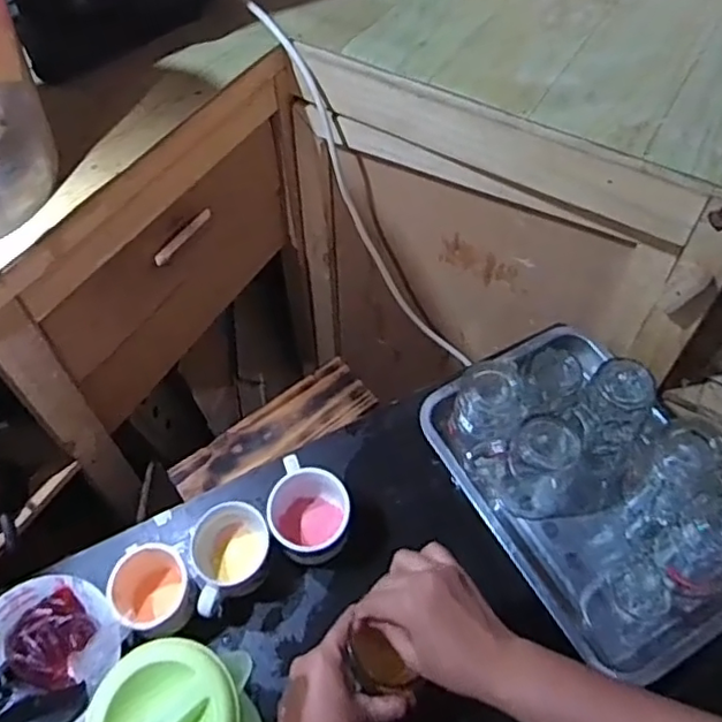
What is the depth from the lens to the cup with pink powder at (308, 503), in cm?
72.7
